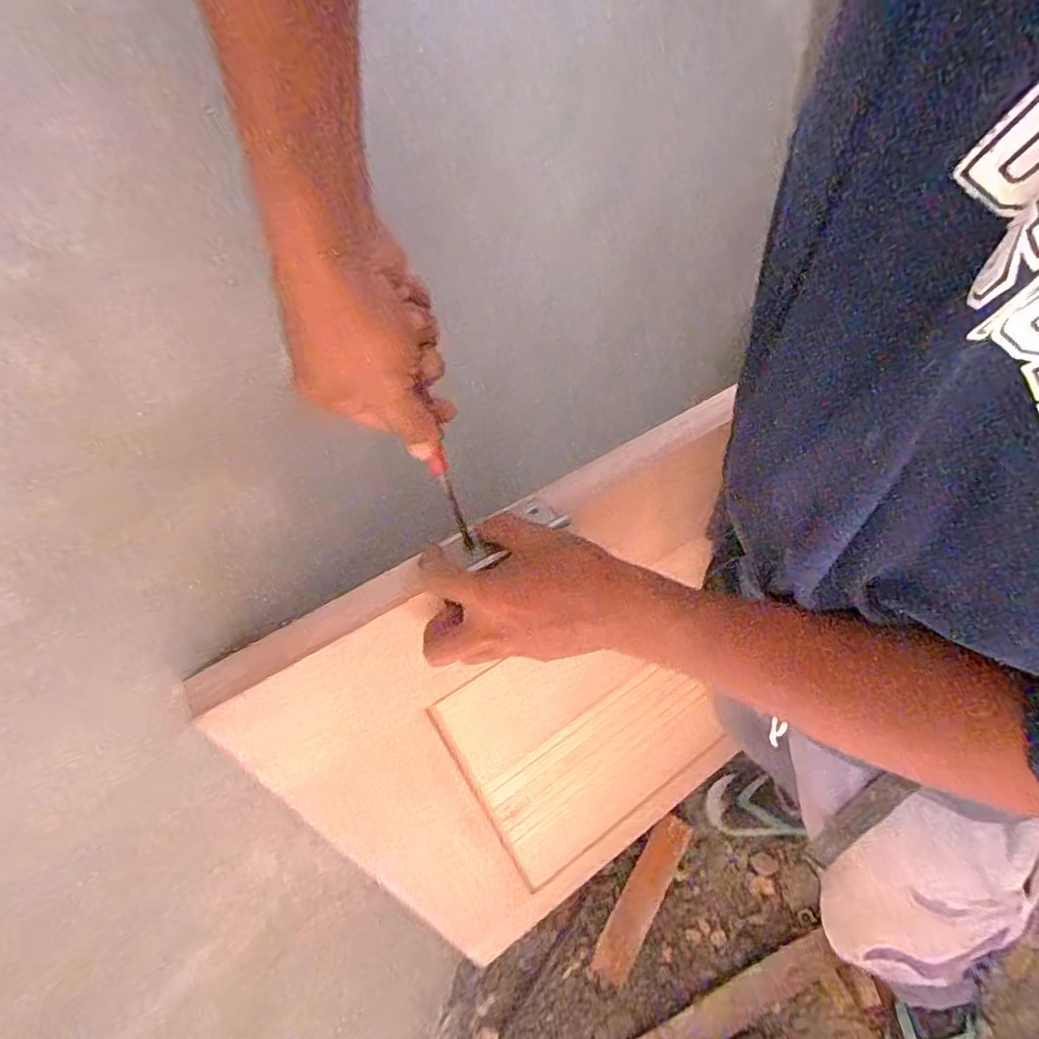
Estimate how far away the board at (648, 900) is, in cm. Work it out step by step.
Edges: (679, 817), (601, 982)
Actual size: about 31.7 cm
Size in the image = sqrt((679 - 601)^2 + (982 - 817)^2) = 183 px
Focal length: about 600 px
Distance = focal length * actual size / size in the image = 600 * 31.7 / 183 = 103.9 cm
